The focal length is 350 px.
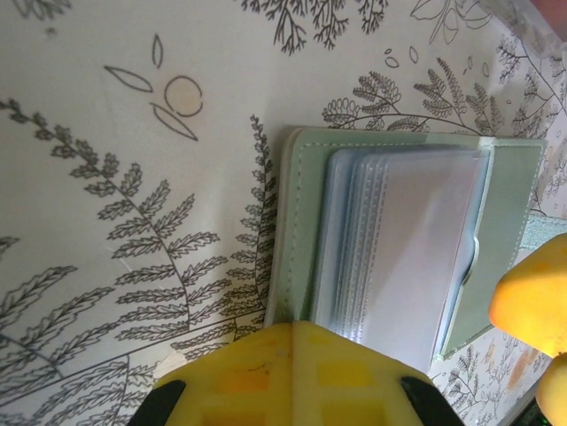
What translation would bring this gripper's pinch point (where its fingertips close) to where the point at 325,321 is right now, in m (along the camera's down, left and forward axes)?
(-0.005, -0.009, 0.000)

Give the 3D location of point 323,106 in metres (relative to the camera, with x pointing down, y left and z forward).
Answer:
(-0.027, -0.009, 0.085)

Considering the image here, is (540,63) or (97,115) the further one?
(540,63)

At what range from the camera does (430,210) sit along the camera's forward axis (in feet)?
0.340

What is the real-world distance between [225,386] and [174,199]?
0.121 feet

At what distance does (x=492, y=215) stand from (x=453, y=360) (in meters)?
0.091

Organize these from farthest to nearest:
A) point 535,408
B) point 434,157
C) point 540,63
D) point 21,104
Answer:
point 535,408, point 540,63, point 434,157, point 21,104

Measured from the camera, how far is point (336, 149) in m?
0.085

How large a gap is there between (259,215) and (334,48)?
0.044 m

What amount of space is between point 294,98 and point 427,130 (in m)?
0.059

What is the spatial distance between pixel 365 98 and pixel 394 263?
0.152 feet

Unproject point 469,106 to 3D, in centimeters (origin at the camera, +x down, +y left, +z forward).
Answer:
(-4.0, -6.9, 12.9)

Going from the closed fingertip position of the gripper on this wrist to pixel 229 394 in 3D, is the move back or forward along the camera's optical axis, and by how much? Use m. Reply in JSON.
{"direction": "back", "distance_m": 0.033}

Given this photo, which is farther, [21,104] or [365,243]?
[365,243]

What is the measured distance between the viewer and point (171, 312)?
74mm

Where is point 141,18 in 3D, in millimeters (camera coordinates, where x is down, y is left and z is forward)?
(-32, 24, 56)

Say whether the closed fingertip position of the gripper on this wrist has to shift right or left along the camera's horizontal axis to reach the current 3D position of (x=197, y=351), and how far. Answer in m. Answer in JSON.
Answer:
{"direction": "left", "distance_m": 0.023}

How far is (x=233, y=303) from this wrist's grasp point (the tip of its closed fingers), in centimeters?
2.2

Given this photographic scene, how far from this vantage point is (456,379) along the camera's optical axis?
206 mm

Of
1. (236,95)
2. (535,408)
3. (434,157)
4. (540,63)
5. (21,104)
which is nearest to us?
(21,104)

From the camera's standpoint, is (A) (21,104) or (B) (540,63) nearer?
(A) (21,104)

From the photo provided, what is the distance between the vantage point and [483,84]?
0.131m

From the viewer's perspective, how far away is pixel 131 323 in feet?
0.228

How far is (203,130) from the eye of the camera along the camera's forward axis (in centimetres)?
6.8

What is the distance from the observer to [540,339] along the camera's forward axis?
10.1 cm

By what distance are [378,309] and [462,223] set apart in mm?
49

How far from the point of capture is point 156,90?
61mm
